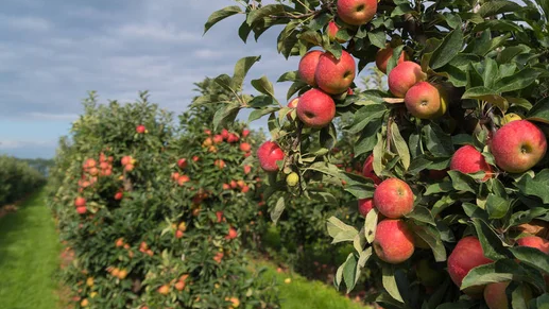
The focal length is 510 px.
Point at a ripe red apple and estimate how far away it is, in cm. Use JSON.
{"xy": [466, 261], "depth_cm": 73.9}
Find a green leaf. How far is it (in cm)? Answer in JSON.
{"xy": [539, 262], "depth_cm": 61.3}
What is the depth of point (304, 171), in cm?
101.8
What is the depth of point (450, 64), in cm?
83.6
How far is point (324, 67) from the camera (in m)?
0.906
